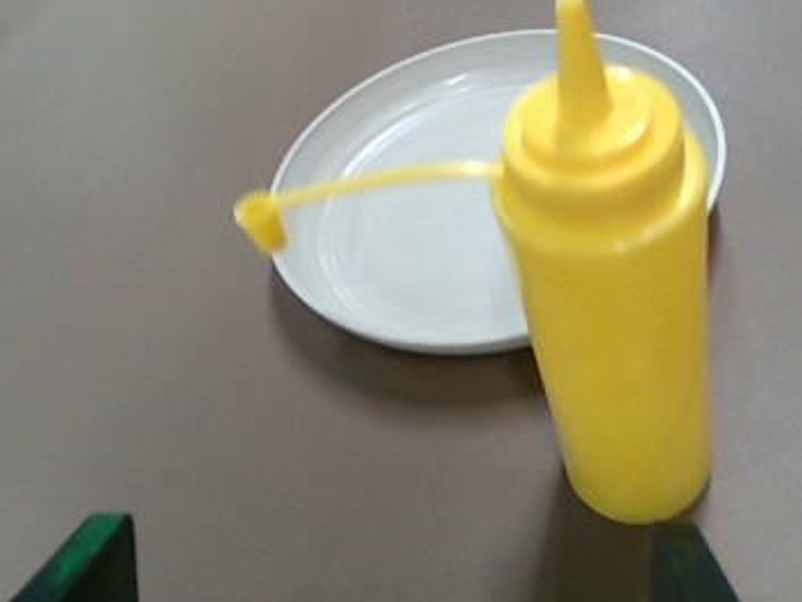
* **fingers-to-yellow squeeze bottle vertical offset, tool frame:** Up by 2.5 inches.
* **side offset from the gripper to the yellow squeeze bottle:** Right by 1.5 inches.
